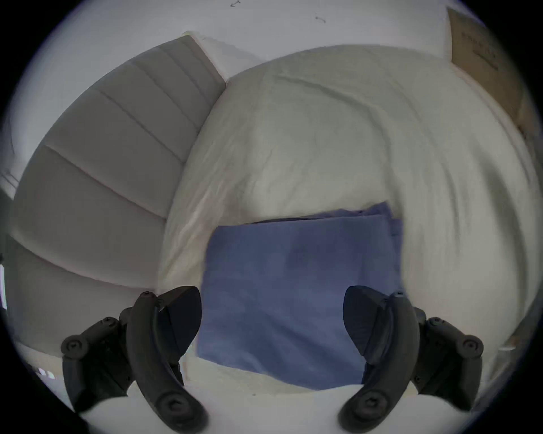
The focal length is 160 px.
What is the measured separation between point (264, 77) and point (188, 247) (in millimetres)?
609

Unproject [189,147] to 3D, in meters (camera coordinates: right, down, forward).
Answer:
(-0.253, -0.217, 0.421)

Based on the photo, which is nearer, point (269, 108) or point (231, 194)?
point (231, 194)

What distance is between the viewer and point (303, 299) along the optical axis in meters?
0.158

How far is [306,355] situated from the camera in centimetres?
13.2

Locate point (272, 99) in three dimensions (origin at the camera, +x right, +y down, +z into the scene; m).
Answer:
(0.001, -0.306, 0.343)

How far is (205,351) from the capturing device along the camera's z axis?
0.163 meters

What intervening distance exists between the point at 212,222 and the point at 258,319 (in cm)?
15.7

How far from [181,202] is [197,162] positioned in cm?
10.8

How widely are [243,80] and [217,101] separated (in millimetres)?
163

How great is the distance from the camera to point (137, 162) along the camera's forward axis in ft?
0.870

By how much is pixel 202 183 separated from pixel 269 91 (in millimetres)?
329

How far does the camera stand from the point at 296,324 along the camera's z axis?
153 millimetres

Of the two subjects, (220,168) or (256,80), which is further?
(256,80)

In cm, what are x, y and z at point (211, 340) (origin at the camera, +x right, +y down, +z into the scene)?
(-8.3, 16.8, 16.8)

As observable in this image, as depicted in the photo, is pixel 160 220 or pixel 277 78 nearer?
pixel 160 220

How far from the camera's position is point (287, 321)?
15.7cm

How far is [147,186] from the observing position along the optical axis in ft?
0.959

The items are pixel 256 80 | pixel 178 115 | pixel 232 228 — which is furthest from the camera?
pixel 256 80

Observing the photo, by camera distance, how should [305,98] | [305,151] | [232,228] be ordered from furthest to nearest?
[305,98] > [305,151] > [232,228]

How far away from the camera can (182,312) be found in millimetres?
72

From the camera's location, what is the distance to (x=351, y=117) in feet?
0.759

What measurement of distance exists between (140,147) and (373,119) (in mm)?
488
